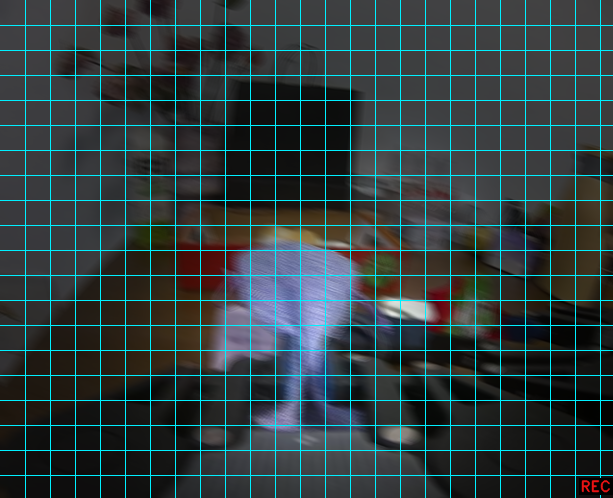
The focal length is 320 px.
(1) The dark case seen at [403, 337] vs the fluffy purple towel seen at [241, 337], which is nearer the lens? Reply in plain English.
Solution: The fluffy purple towel is in front.
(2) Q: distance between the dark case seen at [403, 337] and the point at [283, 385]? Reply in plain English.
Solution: About 9.8 inches, straight-line.
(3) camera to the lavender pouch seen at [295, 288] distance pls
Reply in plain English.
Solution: Depth: 6.7 inches.
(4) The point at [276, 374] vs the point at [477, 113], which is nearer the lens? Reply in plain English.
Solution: Should be the point at [276, 374].
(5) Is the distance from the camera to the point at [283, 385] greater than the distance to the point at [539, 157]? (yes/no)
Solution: no
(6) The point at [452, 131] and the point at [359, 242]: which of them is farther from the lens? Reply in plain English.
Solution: It would be the point at [452, 131].
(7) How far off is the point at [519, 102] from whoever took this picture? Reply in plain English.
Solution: About 28.7 inches.
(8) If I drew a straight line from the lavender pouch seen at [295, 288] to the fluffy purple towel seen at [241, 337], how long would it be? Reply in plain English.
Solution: Close to 4.3 inches.
